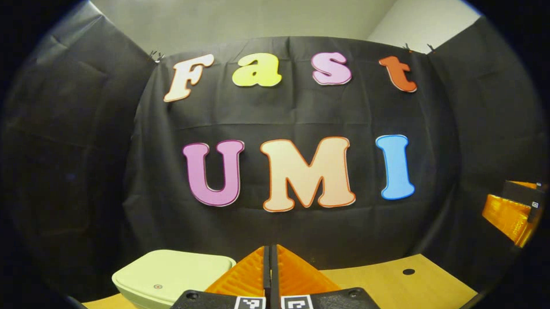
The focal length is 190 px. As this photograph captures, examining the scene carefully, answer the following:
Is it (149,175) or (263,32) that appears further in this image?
(263,32)

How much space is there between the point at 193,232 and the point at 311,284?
777 millimetres

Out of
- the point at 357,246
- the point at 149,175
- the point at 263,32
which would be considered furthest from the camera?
the point at 263,32

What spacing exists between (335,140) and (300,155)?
151 mm

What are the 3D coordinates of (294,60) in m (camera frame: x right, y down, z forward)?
(0.093, -0.508, 0.774)

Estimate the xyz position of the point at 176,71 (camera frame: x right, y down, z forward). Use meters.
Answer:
(-0.542, -0.529, 0.826)

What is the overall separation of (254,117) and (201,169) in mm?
321

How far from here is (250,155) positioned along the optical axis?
0.697 meters

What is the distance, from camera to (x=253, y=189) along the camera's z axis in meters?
0.675

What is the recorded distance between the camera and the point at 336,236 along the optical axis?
24.48 inches

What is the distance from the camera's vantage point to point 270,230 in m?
0.651

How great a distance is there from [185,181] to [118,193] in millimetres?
403

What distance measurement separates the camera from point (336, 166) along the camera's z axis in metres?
0.654

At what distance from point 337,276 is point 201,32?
2.842 metres

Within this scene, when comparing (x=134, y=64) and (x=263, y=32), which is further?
(x=263, y=32)

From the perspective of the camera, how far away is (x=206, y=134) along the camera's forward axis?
73.5 cm

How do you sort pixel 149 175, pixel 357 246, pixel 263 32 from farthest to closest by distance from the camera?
pixel 263 32 > pixel 149 175 > pixel 357 246

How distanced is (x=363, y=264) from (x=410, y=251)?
237mm

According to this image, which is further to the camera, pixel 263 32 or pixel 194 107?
pixel 263 32

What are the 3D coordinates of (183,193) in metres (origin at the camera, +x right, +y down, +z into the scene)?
(-0.394, 0.186, 0.713)

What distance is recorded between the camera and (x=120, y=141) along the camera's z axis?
0.672 metres

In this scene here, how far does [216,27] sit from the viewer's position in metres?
1.693

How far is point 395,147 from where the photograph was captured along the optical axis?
0.629 m
